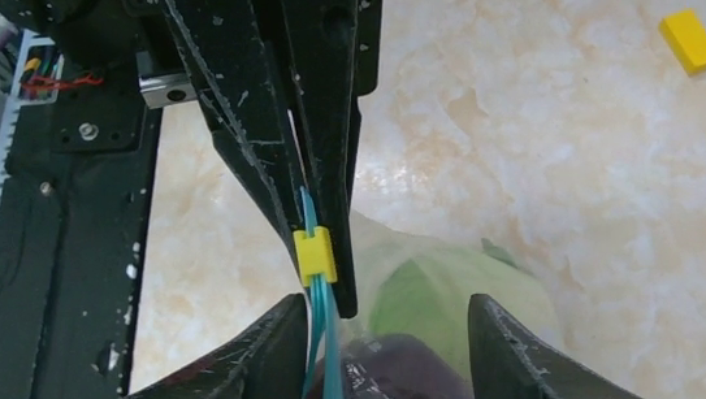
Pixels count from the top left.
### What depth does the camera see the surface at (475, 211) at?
15.9 in

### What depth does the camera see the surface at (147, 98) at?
7.6 in

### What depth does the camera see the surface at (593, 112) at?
16.5 in

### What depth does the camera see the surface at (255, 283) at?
16.1 in

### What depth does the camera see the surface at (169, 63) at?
7.5 in

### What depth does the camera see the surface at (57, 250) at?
17.2 in

